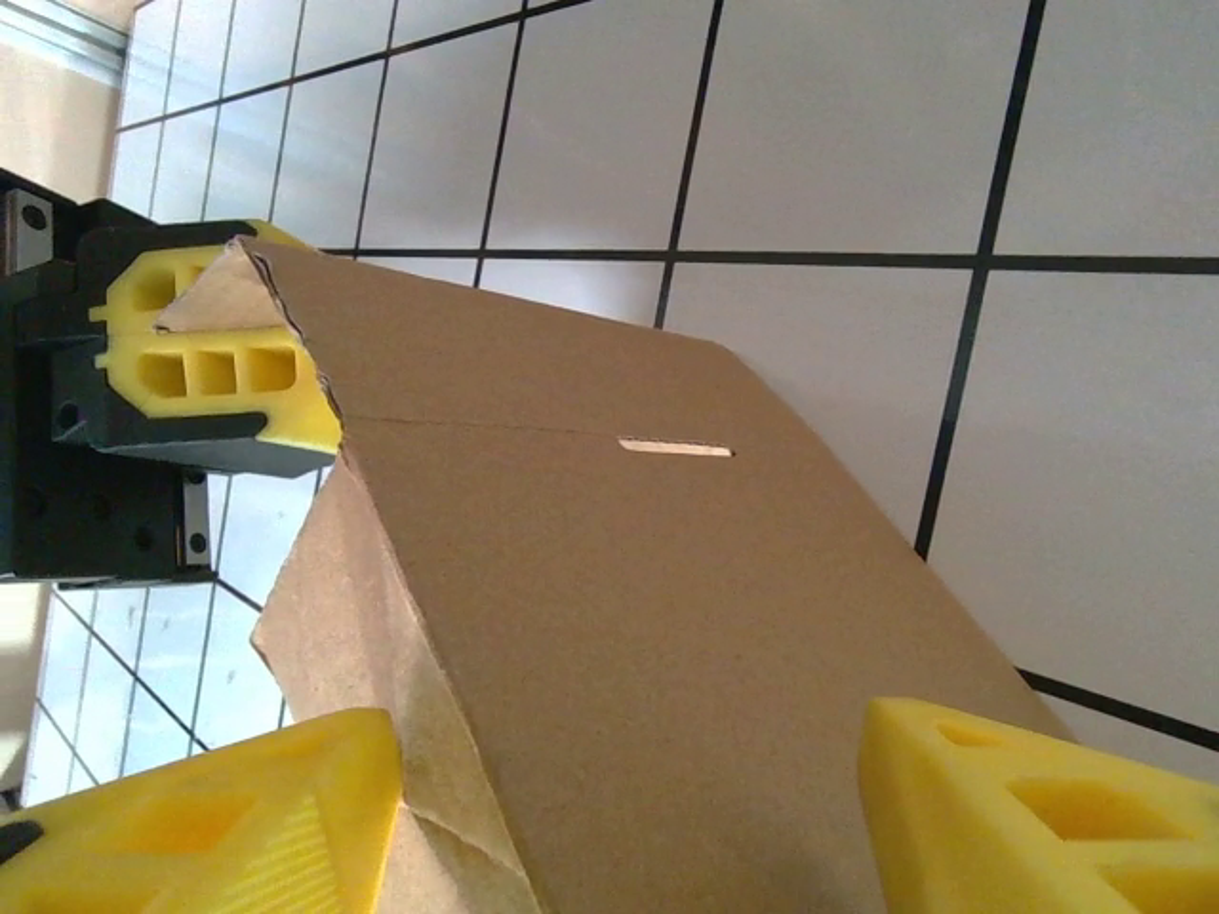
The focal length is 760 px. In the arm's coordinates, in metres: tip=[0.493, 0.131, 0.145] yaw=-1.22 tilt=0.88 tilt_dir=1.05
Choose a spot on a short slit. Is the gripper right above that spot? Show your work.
Short slit: pixel (677, 450)
Going straight down, the gripper lands at: (625, 742)
Error right in the picture ≈ -0.026 m, after correcting for the viewing angle (in raw pixels, the point is right of the landing spot)
Error up in the picture ≈ 0.047 m
Picture right, in the arm's axes = (cos(yaw), sin(yaw)) = (cos(-1.22), sin(-1.22)) = (0.344, -0.939)
Picture up, in the arm's axes = (-sin(yaw), cos(yaw)) = (0.939, 0.344)
Move = error right * picture right + error up * picture up = -0.026 * (0.344, -0.939) + 0.047 * (0.939, 0.344) = (0.035, 0.041) m
Target = tip + move = (0.493, 0.131) + (0.035, 0.041) = (0.528, 0.172) m
Length of the move = sqrt(0.035^2 + 0.041^2) = 0.054 m
Lined up (within 0.02 m)? 0.054 >= 0.02, so no
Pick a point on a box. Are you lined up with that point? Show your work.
Box: pixel (629, 610)
Going straight down, the gripper lands at: (625, 742)
Error right in the picture ≈ -0.008 m
Error up in the picture ≈ 0.016 m
Picture right, in the arm's axes = (cos(yaw), sin(yaw)) = (cos(-1.22), sin(-1.22)) = (0.344, -0.939)
Picture up, in the arm's axes = (-sin(yaw), cos(yaw)) = (0.939, 0.344)
Move = error right * picture right + error up * picture up = -0.008 * (0.344, -0.939) + 0.016 * (0.939, 0.344) = (0.012, 0.013) m
Target = tip + move = (0.493, 0.131) + (0.012, 0.013) = (0.505, 0.144) m
Length of the move = sqrt(0.012^2 + 0.013^2) = 0.018 m
Lined up (within 0.02 m)? 0.018 < 0.02, so yes
